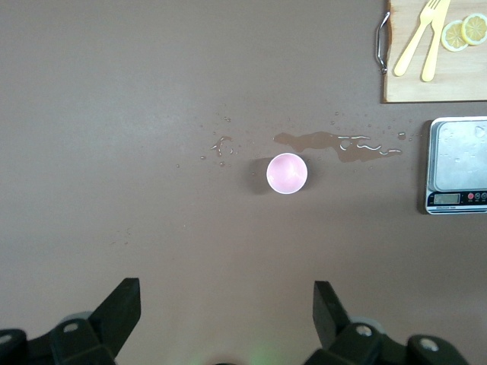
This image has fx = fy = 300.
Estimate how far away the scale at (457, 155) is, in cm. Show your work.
Physical size ≈ 20.1 cm
Edge pixels: (456, 118), (456, 213)
Apparent size = 213 − 118 = 95 px
Depth = focal length × physical size / apparent size = 300 × 20.1 / 95 = 63.5 cm
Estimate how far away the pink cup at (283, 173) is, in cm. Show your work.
Physical size ≈ 8.1 cm
Edge pixels: (266, 173), (307, 173)
Apparent size = 307 − 266 = 41 px
Depth = focal length × physical size / apparent size = 300 × 8.1 / 41 = 59.3 cm
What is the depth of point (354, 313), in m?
0.69
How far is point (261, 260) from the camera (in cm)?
67.0
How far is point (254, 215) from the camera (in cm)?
65.4
